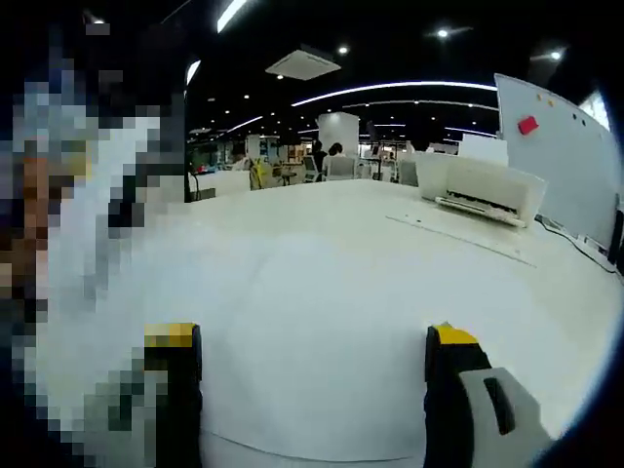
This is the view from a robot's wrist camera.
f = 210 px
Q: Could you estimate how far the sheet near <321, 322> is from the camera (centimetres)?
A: 12.6 cm
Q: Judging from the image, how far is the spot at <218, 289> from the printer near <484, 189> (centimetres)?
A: 65.7 cm
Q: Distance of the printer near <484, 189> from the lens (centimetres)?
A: 42.6 cm
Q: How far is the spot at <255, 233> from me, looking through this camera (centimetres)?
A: 27.7 cm
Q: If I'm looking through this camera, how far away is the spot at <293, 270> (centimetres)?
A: 18.8 cm
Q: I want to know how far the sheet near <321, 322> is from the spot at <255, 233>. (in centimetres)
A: 18.4 cm
